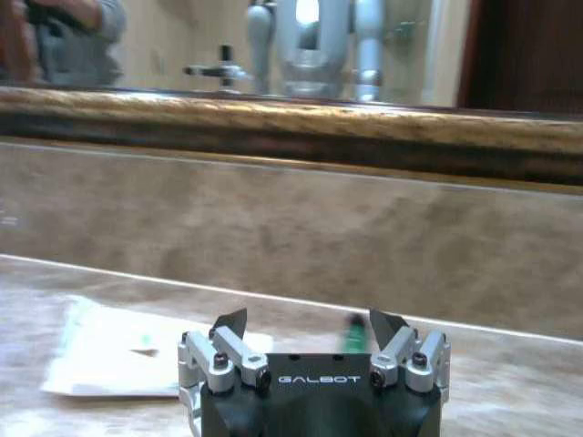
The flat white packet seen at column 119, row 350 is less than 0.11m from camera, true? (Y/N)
N

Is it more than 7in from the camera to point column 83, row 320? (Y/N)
Y

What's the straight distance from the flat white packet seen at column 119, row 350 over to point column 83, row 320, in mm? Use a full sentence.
Point column 83, row 320 lies at a distance from the flat white packet seen at column 119, row 350 of about 39mm.

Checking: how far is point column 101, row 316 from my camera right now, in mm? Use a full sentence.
The range from the camera to point column 101, row 316 is 249mm.

